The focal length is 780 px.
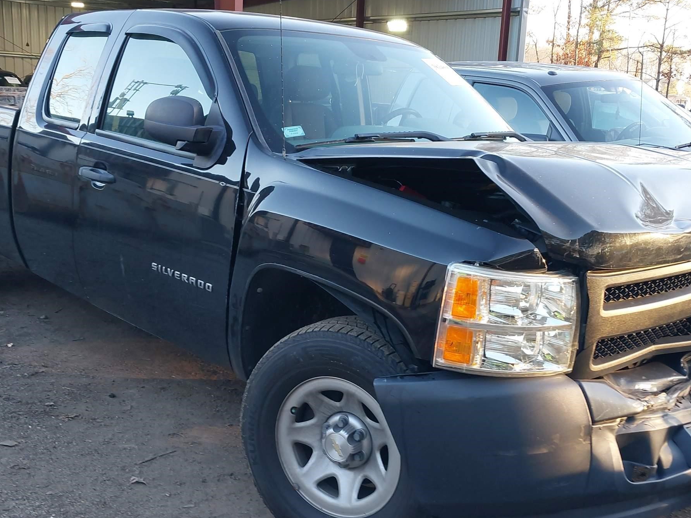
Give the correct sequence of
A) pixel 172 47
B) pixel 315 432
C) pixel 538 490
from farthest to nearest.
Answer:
pixel 172 47, pixel 315 432, pixel 538 490

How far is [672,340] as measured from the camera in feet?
8.92

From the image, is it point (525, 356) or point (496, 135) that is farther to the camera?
point (496, 135)

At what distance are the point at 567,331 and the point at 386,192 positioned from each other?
77 centimetres

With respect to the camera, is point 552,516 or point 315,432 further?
point 315,432

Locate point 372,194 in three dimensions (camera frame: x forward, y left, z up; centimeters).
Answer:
(272, -9, 22)

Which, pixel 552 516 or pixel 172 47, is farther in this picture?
pixel 172 47

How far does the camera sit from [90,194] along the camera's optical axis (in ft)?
12.9

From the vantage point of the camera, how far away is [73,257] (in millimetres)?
4181

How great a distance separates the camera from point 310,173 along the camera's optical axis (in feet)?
9.66

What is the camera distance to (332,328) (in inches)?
109

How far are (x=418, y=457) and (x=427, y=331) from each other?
0.39m

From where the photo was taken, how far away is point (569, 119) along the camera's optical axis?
231 inches

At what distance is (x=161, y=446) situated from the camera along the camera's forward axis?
3708mm

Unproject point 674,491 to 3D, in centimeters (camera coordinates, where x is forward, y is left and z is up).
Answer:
(250, -105, -75)

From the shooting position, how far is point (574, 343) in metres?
2.40

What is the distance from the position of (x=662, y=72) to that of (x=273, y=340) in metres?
6.65

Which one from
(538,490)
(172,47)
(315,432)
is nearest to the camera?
(538,490)

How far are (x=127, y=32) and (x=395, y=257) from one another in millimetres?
2256

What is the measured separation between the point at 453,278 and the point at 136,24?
2.45m

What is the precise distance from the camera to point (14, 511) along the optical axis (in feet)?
10.1

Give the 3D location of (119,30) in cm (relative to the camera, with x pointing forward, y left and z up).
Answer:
(407, 117, 118)

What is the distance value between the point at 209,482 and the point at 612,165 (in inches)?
82.6
